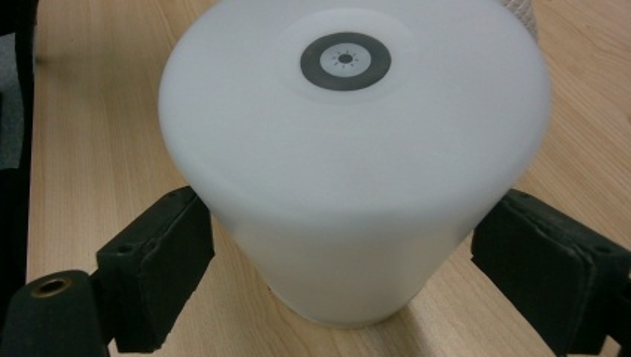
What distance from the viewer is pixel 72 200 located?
200 millimetres

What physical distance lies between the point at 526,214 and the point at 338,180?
5.1 cm

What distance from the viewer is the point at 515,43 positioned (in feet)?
0.215

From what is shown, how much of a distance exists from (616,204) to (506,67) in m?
0.167

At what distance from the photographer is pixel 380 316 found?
0.453 ft

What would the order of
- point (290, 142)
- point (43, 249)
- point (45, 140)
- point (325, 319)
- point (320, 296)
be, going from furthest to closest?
point (45, 140) > point (43, 249) > point (325, 319) > point (320, 296) > point (290, 142)

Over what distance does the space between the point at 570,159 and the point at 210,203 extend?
0.210 m

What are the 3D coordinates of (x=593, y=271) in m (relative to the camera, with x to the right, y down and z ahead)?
(0.053, 0.018, 0.061)

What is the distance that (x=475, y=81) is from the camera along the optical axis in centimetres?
6.2

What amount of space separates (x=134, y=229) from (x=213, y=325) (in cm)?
10.3

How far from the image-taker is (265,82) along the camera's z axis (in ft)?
0.210

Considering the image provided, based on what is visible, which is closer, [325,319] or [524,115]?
[524,115]

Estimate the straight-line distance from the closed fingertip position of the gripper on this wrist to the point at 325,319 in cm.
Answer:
6.0

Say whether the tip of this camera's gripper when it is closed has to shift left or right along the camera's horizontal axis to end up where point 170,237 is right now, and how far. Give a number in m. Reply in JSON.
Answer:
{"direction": "left", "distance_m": 0.041}

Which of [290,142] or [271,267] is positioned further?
[271,267]

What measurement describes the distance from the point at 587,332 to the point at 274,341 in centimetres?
12.1

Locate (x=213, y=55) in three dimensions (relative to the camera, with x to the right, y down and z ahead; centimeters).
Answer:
(-2.2, -2.6, 6.9)

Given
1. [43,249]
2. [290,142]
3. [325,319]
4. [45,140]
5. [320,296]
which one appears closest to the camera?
[290,142]

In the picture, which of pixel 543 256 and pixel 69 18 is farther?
pixel 69 18

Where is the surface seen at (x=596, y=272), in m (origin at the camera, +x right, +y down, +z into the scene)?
(0.053, 0.018, 0.061)

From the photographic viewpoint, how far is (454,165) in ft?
0.177

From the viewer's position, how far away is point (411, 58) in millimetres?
65

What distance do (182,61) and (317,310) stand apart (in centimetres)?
9.9

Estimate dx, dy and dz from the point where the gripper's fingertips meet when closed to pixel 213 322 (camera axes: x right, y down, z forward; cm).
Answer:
(-5.8, 6.3, 4.4)

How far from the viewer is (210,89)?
6.5cm

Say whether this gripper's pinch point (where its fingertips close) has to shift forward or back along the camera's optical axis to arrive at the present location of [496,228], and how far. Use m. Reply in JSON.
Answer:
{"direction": "back", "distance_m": 0.030}

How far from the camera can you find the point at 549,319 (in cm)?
7.0
